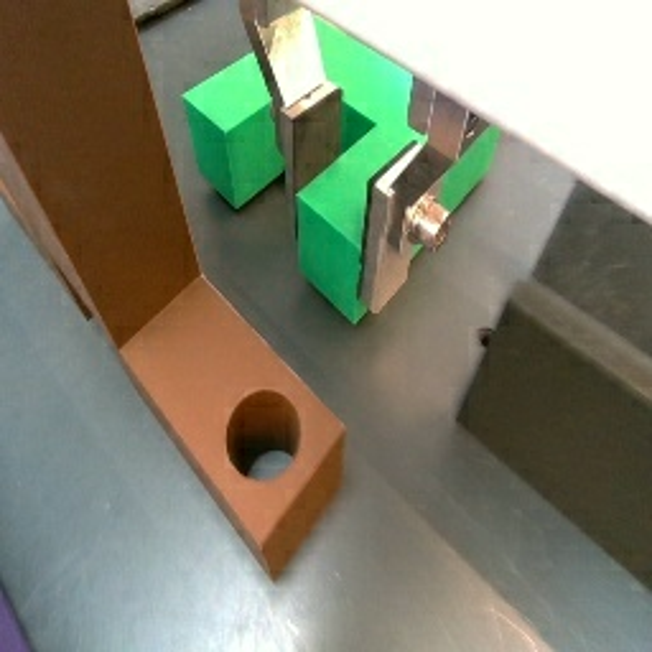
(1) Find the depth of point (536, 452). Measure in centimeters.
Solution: 11.6
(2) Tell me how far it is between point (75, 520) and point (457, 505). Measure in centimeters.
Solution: 11.8
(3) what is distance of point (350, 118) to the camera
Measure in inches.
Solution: 7.2
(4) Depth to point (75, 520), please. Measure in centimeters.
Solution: 12.2
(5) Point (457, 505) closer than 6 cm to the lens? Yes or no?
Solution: No.
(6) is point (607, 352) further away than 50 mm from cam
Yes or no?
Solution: Yes.
